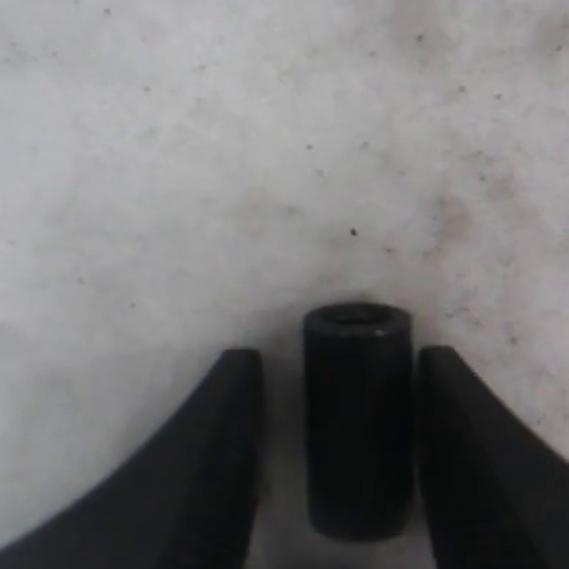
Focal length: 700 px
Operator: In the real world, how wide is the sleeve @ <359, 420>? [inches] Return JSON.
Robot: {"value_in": 0.7}
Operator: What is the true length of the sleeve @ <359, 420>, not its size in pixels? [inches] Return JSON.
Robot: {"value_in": 1.5}
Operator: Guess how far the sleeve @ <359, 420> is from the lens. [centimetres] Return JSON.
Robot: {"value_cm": 10.9}
